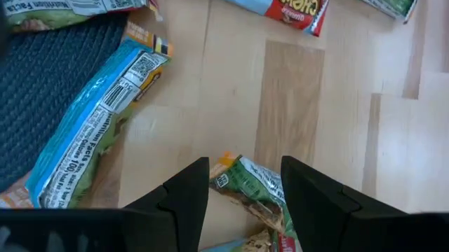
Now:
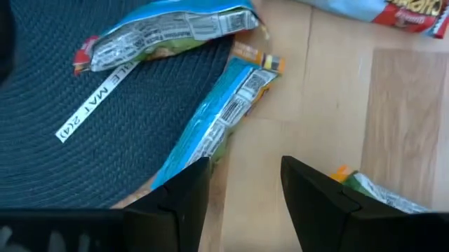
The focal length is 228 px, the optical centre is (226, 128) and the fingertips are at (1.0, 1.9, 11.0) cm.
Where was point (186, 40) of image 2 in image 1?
[64, 13]
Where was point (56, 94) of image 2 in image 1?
out of view
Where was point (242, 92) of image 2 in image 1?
[128, 76]
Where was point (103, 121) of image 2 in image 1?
out of view
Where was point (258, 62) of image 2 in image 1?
[150, 45]
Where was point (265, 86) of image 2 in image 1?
[154, 70]
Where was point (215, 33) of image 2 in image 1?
[97, 8]
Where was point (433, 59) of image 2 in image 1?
[314, 54]
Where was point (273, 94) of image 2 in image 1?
[168, 80]
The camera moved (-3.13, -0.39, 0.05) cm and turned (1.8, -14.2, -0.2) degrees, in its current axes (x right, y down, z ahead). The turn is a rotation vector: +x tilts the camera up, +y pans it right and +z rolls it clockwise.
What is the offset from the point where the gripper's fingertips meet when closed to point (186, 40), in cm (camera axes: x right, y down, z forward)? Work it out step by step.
Same point in image 1: (64, 13)
Lens distortion: small
With the camera's turn undone = (64, 13) rotated by (-1.8, 14.2, 0.2) degrees = (139, 35)
Parallax in x = 139 - 186 = -47 px
Pixels from centre = 139 - 226 = -87 px
Depth = (focal length * move right - pixels from centre * move ahead) / parallax = (228 * (-3.13) - (-87) * 0.05) / (-47) = (-713.64 - (-4.35)) / (-47) = -709.29 / (-47) = 15.1 cm
Right of the camera = (x - centre x) * depth / focal length = (186 - 226) * 15.1 / 228 = -2.6 cm
Down from the camera = (y - centre y) * depth / focal length = (40 - 128) * 15.1 / 228 = -5.8 cm
From the fingertips = (right, down, depth) - fingertips = (-2.6, -5.8, 15.1) - (1.0, 1.9, 11.0) = (-3.6, -7.7, 4.1) cm
Between the fingers? no
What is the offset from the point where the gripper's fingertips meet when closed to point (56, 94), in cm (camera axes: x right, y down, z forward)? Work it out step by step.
Same point in image 1: out of view, so can't triangulate
Depth by eye ~ 17.0 cm
Right of the camera = (x - centre x) * depth / focal length = (56 - 226) * 17.0 / 228 = -12.7 cm
Down from the camera = (y - centre y) * depth / focal length = (94 - 128) * 17.0 / 228 = -2.5 cm
From the fingertips = (right, down, depth) - fingertips = (-12.7, -2.5, 17.0) - (1.0, 1.9, 11.0) = (-13.7, -4.4, 6.0) cm
Between the fingers? no
